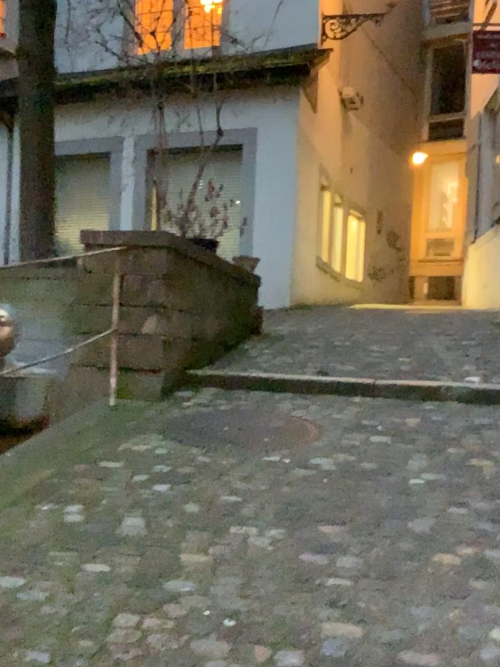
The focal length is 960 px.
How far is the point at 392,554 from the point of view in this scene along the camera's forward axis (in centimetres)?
300

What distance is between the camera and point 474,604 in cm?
268

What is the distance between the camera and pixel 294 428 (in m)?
4.38

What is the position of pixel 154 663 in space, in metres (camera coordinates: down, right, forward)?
(0.80, -0.23, 2.31)

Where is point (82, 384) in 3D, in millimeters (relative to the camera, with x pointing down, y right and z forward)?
(258, -857, 4946)

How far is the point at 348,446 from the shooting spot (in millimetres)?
4144

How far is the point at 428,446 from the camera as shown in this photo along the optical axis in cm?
418

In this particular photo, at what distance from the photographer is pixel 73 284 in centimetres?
498

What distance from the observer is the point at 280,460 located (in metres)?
3.93

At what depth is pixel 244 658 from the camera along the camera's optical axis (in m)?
2.34

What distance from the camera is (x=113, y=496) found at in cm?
345
